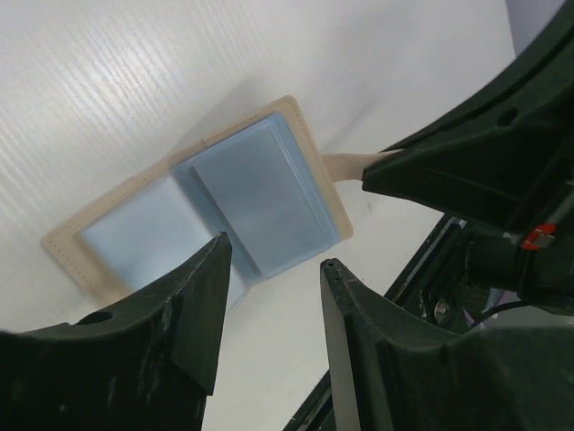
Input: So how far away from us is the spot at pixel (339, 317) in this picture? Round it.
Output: 9 centimeters
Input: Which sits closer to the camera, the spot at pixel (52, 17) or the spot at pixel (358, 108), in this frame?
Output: the spot at pixel (52, 17)
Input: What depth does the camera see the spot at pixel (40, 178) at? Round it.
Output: 17 centimeters
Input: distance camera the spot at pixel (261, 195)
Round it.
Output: 21 centimeters
